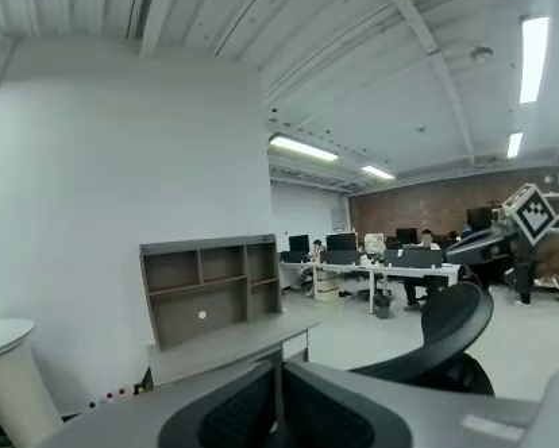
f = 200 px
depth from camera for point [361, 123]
3.02 m

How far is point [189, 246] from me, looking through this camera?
1.17 m

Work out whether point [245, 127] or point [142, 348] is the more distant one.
point [245, 127]

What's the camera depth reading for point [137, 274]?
1.03 m

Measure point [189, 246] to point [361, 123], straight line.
3.09 m

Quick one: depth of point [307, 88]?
2.25 m

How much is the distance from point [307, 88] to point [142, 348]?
2.92 m

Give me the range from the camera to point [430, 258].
2.32 m

